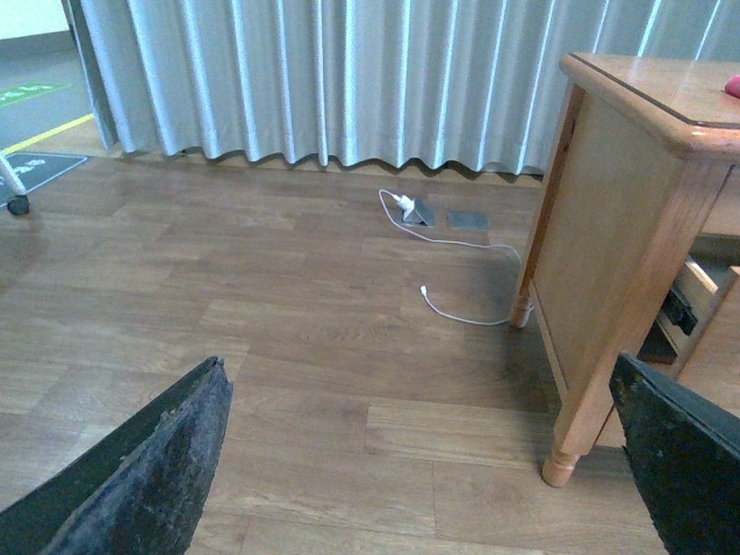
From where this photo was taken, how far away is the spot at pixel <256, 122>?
I'd say 1648 mm.
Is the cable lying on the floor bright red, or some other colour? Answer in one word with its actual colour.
White
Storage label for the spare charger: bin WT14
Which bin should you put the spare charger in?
Bin WT14
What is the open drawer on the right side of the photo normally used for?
It is used for storing small items.
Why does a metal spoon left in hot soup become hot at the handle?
Metal conducts heat well, so heat travels from the soup up to the handle.
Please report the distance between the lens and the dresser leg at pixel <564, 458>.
Close to 634 mm.
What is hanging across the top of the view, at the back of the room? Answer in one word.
Curtain
